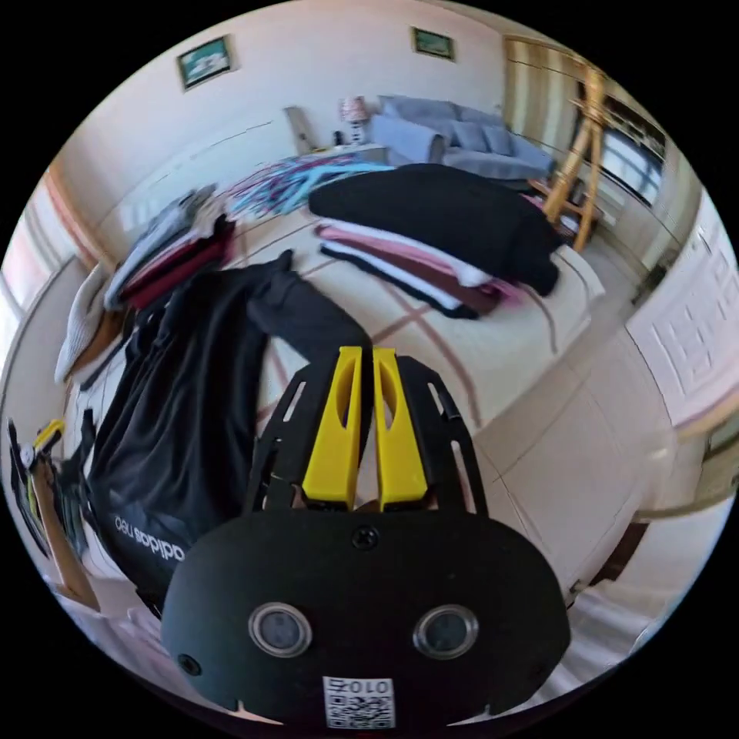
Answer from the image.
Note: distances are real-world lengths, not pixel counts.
| point-to-point distance pixel (452, 329)–pixel (299, 187) | 27.0 in |
| farther-by pixel (251, 362) vs pixel (469, 231) | 3.2 in |
| camera range to pixel (275, 372) | 9.6 in |
